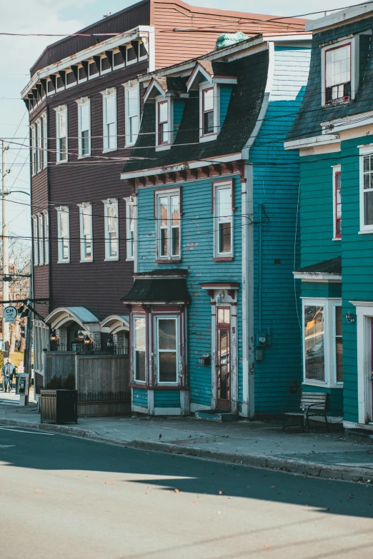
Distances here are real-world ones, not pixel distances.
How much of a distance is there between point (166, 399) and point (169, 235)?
4.86m

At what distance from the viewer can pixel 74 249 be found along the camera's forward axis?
112ft

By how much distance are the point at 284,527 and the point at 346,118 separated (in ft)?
34.4

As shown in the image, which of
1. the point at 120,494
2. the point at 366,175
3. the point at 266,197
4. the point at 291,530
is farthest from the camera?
the point at 266,197

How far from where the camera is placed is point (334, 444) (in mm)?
17656

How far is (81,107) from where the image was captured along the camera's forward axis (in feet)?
109

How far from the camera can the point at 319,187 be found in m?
21.1

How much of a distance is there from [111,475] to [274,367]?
374 inches

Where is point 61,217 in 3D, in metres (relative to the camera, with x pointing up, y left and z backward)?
(2.48, 4.98, -35.22)

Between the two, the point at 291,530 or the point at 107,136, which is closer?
the point at 291,530

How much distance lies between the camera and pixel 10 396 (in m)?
43.2

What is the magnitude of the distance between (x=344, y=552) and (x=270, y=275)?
14.5 metres

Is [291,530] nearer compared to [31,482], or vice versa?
[291,530]

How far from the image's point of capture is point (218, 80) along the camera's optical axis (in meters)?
24.1

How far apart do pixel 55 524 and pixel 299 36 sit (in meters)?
16.1

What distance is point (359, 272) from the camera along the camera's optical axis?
18.6 metres

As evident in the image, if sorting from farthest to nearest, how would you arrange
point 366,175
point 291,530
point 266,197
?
1. point 266,197
2. point 366,175
3. point 291,530

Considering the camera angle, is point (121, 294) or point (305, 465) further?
point (121, 294)

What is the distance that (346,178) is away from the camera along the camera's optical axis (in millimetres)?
18859

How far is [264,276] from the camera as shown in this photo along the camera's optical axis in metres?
23.3

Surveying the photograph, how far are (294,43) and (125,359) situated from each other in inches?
439

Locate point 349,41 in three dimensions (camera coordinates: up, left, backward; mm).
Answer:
(5209, -3574, -19312)

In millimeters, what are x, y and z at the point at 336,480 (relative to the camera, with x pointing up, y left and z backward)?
(-3199, -2388, -14008)
